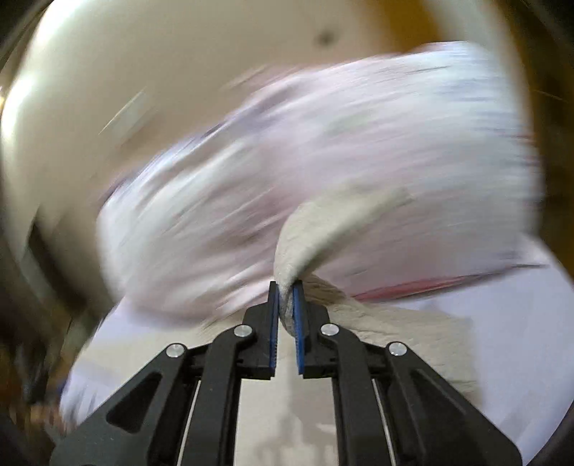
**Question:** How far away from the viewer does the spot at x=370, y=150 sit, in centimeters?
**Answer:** 23.4

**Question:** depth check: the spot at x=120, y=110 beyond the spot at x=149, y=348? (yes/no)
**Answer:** yes

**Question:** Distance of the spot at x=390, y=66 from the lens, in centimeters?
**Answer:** 19.4

